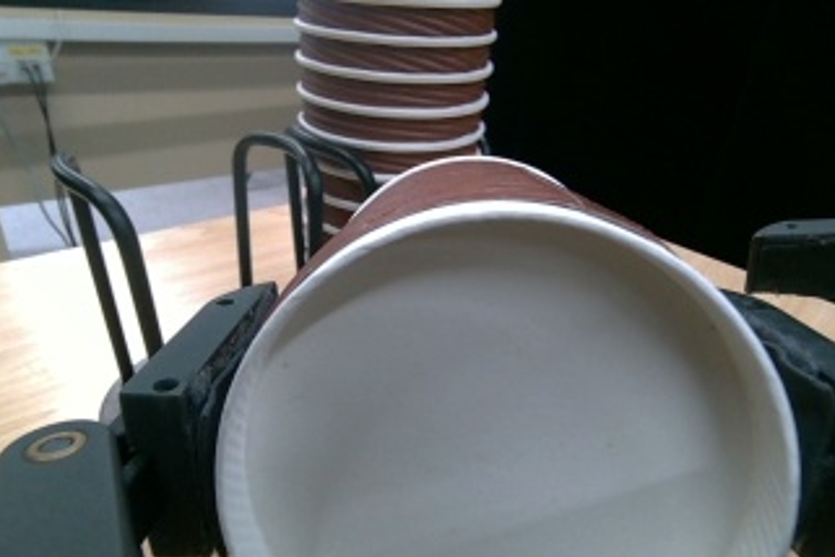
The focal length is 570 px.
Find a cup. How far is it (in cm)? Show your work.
Location: (505, 443)
Edge pixels: (230, 390), (781, 390)
Size in pixels = 781 - 230 = 551 px
Physical size: about 6.6 cm
Distance from the camera = focal length * physical size / size in pixels = 570 * 6.6 / 551 = 6.8 cm
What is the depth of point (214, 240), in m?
0.46
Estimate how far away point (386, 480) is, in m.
0.07
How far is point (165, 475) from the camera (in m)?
0.07
